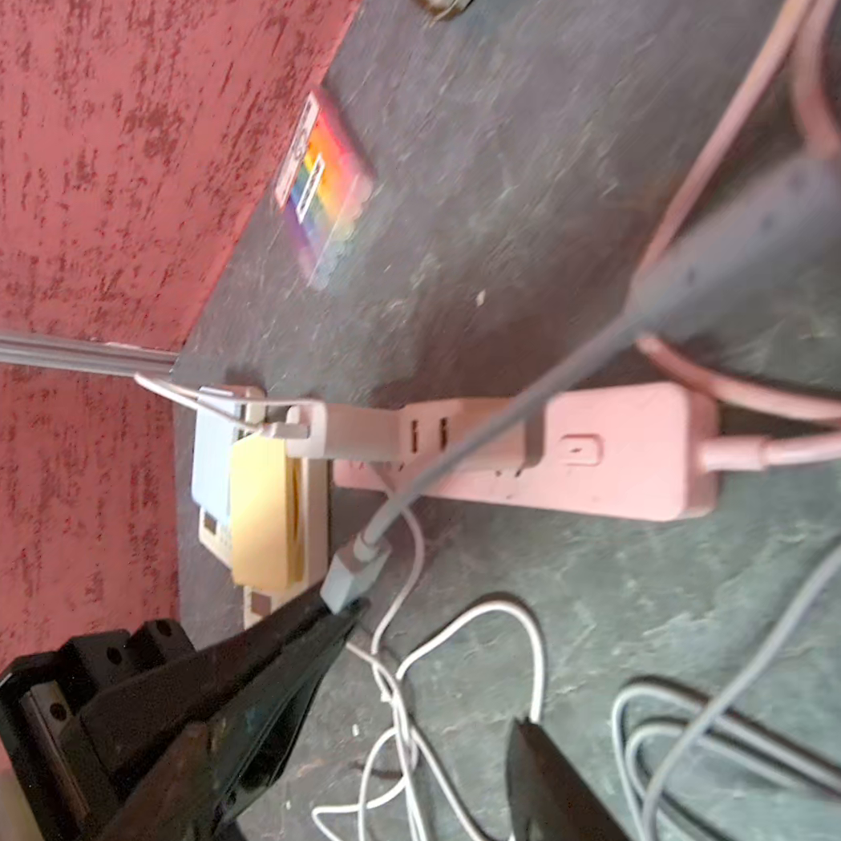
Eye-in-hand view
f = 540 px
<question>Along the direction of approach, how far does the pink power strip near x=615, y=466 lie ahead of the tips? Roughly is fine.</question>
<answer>11 cm</answer>
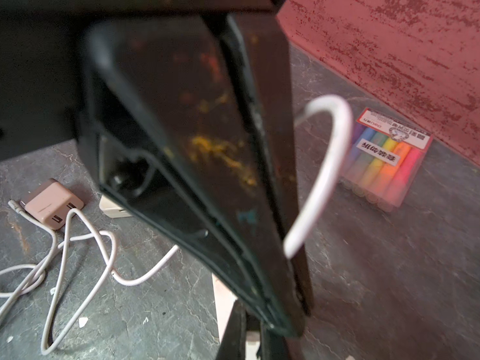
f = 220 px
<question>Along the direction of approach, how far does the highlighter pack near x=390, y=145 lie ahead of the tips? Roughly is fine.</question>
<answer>22 cm</answer>
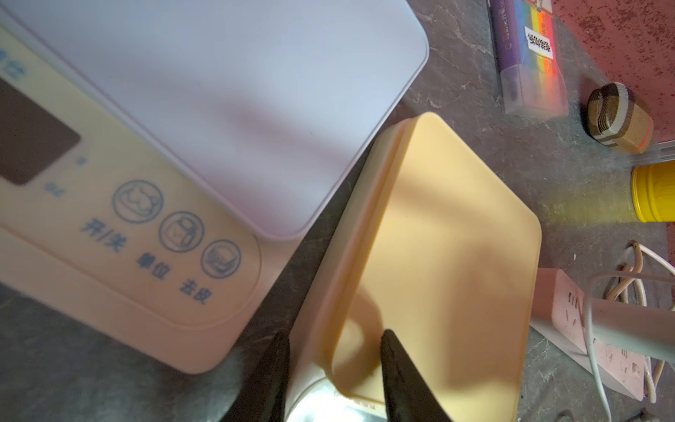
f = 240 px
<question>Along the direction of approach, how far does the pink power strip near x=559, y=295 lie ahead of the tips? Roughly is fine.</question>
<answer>7 cm</answer>
